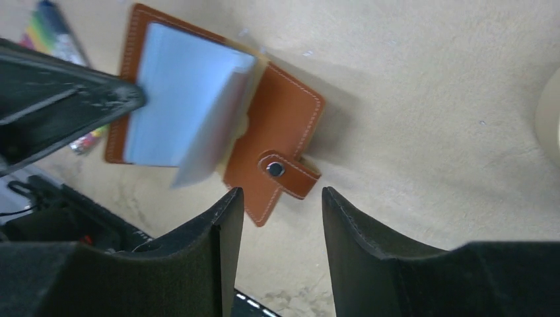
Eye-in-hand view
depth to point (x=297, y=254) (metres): 0.249
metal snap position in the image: (x=275, y=169)
